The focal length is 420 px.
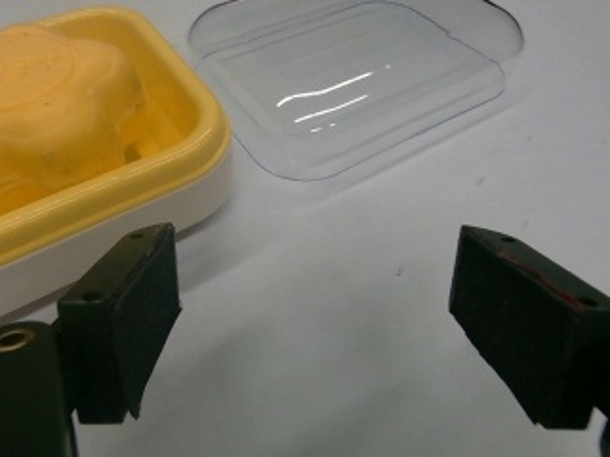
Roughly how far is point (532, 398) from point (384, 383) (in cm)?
4.4

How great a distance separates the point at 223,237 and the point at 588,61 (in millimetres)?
198

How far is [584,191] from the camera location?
160 mm

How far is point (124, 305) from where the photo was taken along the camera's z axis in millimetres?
66

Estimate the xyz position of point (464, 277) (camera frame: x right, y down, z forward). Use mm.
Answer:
(35, 11, 93)

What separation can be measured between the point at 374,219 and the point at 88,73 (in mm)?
100

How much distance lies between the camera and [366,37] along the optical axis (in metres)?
0.211

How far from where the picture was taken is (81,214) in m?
0.098

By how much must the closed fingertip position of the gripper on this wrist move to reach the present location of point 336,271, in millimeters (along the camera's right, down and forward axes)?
(9, 6, 18)

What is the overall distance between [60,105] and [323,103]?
0.349ft

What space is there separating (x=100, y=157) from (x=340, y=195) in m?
0.080

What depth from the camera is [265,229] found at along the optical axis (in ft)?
0.456

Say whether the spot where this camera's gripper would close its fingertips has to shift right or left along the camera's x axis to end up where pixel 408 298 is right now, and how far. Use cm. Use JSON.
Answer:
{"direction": "right", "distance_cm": 3.0}

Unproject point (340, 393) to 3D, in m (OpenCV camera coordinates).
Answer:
(0.009, 0.044, 0.111)

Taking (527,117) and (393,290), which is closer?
(393,290)

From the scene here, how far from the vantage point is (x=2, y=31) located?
0.391ft

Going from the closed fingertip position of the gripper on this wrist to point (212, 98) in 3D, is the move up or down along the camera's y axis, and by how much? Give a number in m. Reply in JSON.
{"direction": "up", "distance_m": 0.046}

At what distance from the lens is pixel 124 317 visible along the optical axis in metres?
0.066

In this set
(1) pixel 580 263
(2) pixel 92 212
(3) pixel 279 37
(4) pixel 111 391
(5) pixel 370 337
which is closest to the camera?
(4) pixel 111 391

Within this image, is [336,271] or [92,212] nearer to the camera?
[92,212]

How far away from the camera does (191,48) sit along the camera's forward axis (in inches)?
7.74

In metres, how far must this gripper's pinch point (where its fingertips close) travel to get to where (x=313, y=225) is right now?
0.029

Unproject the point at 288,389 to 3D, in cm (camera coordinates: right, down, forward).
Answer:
(-0.4, 4.3, 11.0)

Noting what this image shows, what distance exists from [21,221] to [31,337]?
0.139 ft

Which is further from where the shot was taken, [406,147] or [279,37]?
[279,37]

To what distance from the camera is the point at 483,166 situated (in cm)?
16.4

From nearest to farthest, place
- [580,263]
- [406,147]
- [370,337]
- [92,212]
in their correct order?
[92,212], [370,337], [580,263], [406,147]
